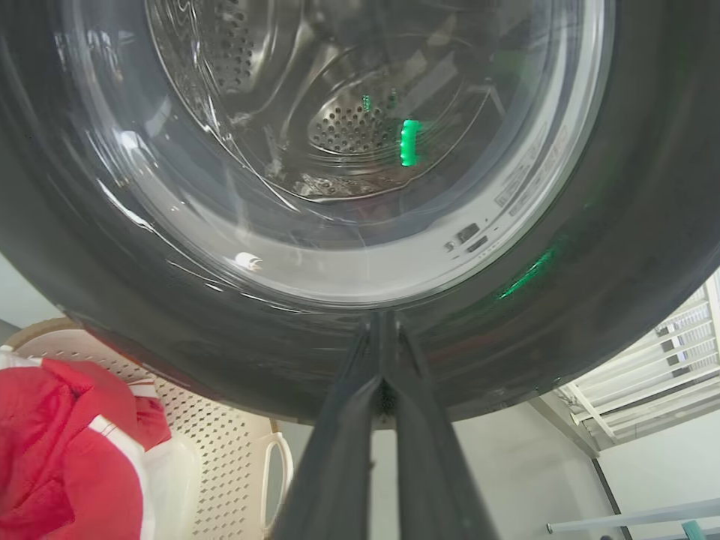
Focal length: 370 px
Not the pixel distance, the real one: how far is point <238, 499> from point <161, 453>? A rough figure will do. Don't use digits.
One hundred fourteen millimetres.
I'd like the distance from the camera to point <112, 498>. A rough figure will do. Don't use digits.
Three hundred eleven millimetres.
Find which of point <161, 453> and point <101, 375> lies farther from the camera.
Point <161, 453>.
Which one is farther, camera-wise: point <238, 499> or point <28, 432>?
Point <238, 499>.
Estimate how far from the lens point <24, 514> is. A rough figure will do. Don't use digits.
Two hundred ninety-six millimetres.
